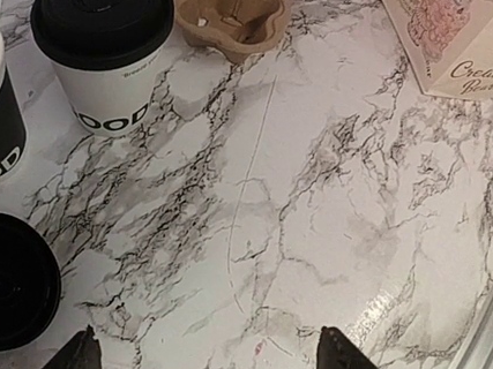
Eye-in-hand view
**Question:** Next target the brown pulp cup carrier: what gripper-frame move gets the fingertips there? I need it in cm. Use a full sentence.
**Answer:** Getting the fingertips onto the brown pulp cup carrier requires moving 2.6 centimetres to the right, 6.3 centimetres up and 33.5 centimetres forward.

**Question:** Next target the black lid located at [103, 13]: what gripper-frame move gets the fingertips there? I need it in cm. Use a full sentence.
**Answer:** Getting the fingertips onto the black lid located at [103, 13] requires moving 5.8 centimetres to the left, 7.1 centimetres up and 15.4 centimetres forward.

